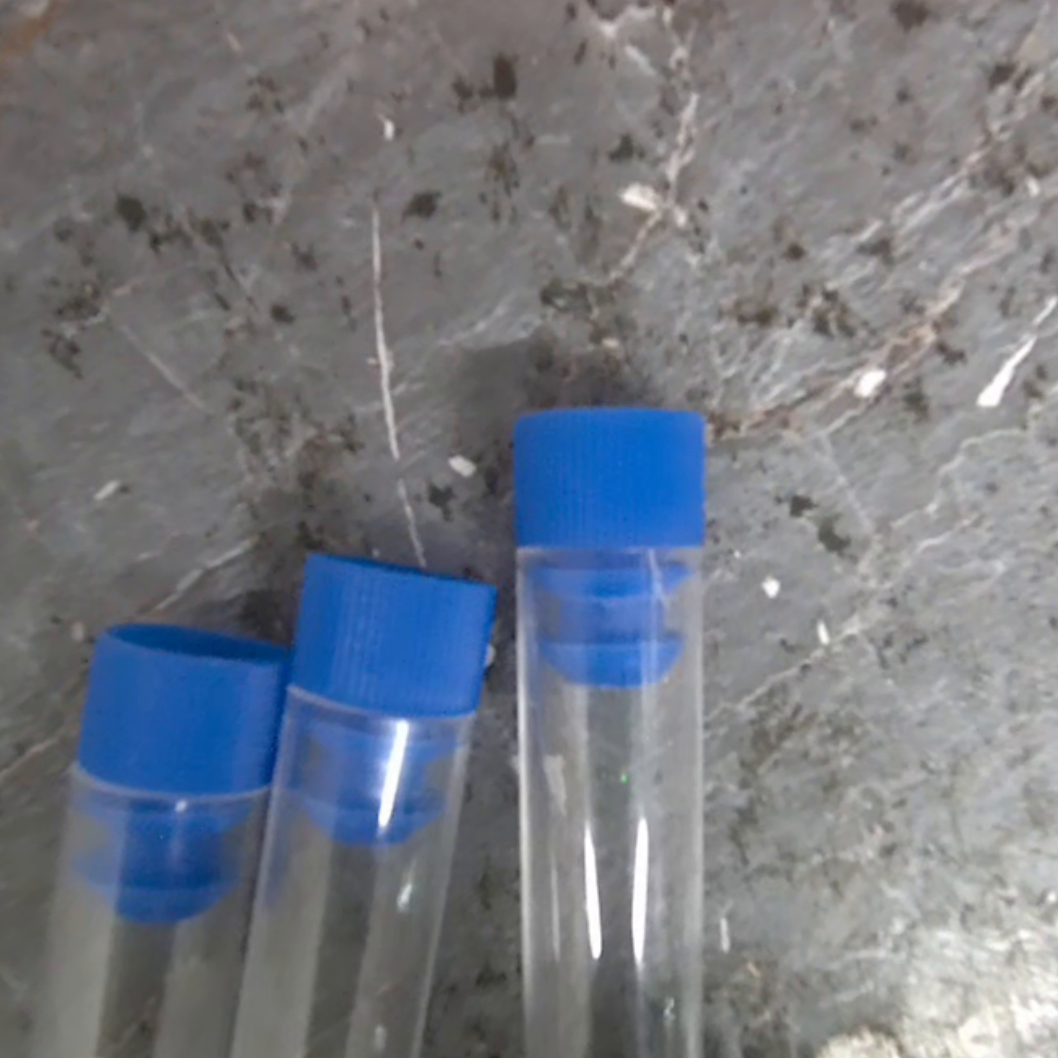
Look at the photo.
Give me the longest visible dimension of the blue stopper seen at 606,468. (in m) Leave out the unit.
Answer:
0.016
